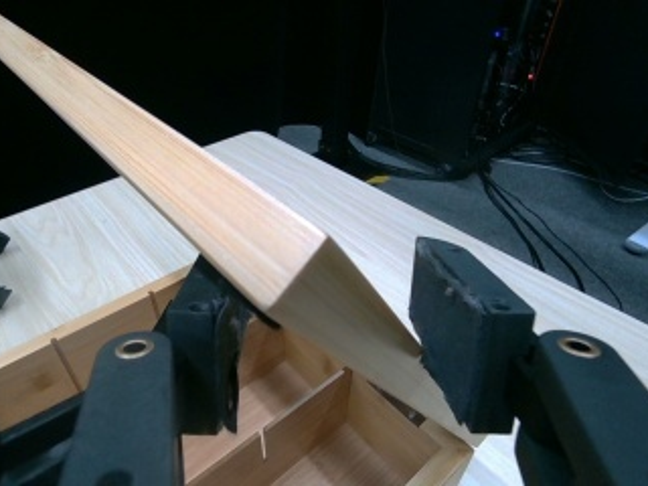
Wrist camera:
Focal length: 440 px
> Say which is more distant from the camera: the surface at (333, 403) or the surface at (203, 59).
the surface at (203, 59)
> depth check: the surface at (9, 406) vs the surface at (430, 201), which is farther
the surface at (430, 201)
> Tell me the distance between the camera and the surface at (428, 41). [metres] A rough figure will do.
around 1.6 meters
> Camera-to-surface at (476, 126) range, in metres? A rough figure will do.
around 1.8 meters
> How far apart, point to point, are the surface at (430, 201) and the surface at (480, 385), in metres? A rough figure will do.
around 1.6 meters
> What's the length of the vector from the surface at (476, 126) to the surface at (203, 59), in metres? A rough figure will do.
around 1.1 meters
